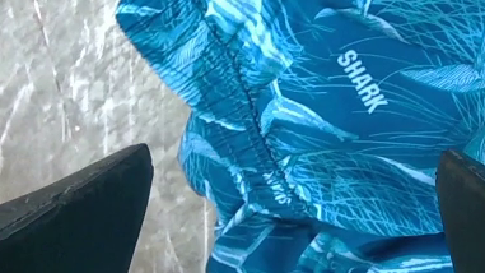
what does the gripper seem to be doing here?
it looks like it's being positioned over a piece of fabric, maybe to pick it up or fold it.
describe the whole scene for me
a crumpled piece of blue fabric with a pattern of sharks and thin wavy lines lies on a mottled grey surface. a gathered seam runs down it, and pale lettering is printed on it. two dark gripper fingers poke in from the left and right edges.
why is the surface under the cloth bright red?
it isn't red, it's a mottled grey.
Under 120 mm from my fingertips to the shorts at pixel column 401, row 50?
yes
